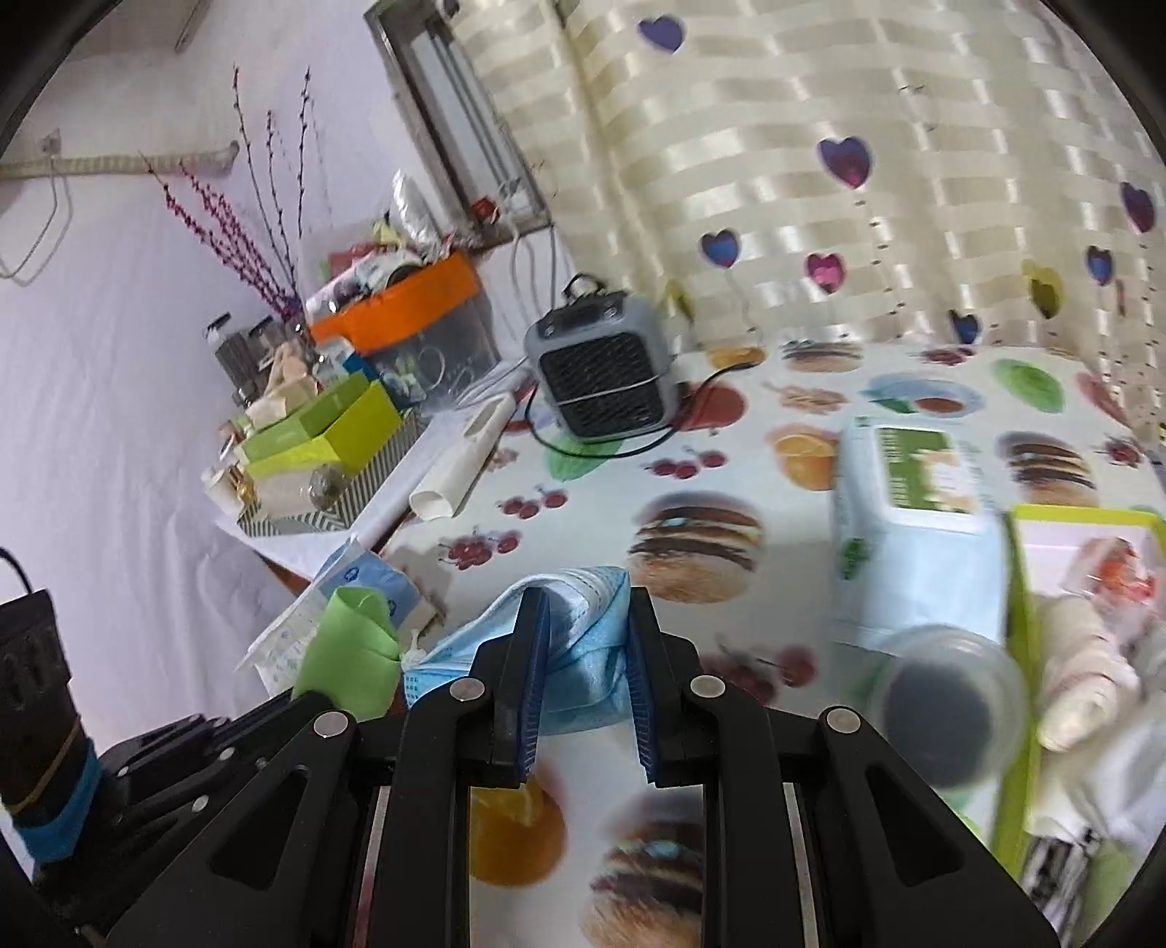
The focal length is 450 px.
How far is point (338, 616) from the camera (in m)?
0.148
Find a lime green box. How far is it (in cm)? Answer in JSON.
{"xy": [310, 419], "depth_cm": 51.4}
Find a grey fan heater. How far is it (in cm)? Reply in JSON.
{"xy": [597, 354], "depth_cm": 35.8}
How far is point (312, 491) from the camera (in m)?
0.472
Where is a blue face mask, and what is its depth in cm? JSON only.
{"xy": [584, 693], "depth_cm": 10.1}
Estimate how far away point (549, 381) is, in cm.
38.7
